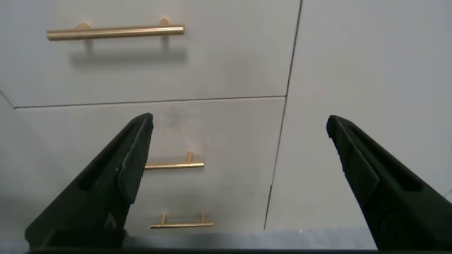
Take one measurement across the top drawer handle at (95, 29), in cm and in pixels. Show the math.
Real span ≈ 15.1 cm
Endpoints: (46, 32), (183, 26)
Span in the image = √((183 − 46)² + (32 − 26)²) = 137 px
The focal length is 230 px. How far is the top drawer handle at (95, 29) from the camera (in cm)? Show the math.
Depth = focal length × real span ÷ span in the image = 230 × 15.1 ÷ 137 = 25.4 cm
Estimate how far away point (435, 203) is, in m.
0.07
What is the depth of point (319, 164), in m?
0.50
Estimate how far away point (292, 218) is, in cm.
66.1
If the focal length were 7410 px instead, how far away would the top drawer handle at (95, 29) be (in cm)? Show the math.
Depth = focal length × real span ÷ span in the image = 7410 × 15.1 ÷ 137 = 816.7 cm
